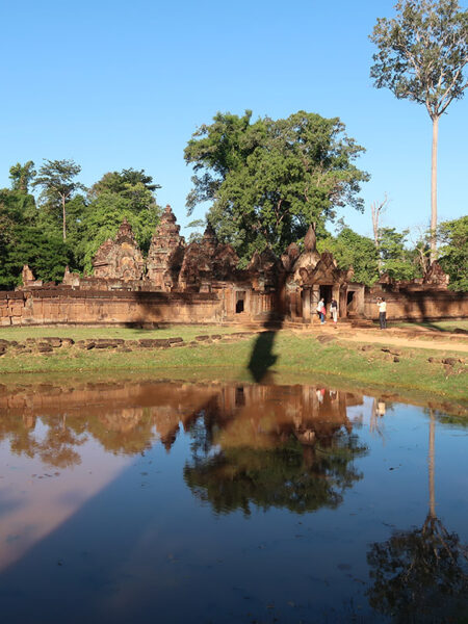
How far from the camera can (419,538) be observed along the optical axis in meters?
6.63

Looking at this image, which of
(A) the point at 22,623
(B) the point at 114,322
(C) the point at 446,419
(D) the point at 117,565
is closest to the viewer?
(A) the point at 22,623

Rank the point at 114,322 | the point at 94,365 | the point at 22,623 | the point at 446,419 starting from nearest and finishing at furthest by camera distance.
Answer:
the point at 22,623 < the point at 446,419 < the point at 94,365 < the point at 114,322

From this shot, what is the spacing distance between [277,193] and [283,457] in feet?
127

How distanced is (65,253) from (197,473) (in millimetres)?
50875

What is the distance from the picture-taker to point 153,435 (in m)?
11.1

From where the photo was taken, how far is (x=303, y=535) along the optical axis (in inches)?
265

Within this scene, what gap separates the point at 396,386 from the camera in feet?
50.0

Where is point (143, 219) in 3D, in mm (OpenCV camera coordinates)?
(-9516, -9625, 61562)

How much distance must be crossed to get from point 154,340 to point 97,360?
92.1 inches

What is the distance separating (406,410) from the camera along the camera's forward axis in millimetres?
12734

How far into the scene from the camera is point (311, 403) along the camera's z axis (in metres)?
13.8

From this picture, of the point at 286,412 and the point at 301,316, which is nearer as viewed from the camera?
the point at 286,412

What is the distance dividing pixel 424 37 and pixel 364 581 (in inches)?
1695

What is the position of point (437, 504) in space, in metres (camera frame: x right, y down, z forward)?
(2.63, 2.49, 7.60)

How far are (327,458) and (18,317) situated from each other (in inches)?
692

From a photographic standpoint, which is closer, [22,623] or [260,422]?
[22,623]

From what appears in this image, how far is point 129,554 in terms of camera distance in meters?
6.25

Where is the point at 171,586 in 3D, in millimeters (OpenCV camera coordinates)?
(-603, 2626, 5641)

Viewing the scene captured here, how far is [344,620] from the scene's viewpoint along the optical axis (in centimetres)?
511

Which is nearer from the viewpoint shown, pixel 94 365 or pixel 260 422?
pixel 260 422

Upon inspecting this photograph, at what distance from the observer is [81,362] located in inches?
709

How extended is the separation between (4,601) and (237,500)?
3.18m
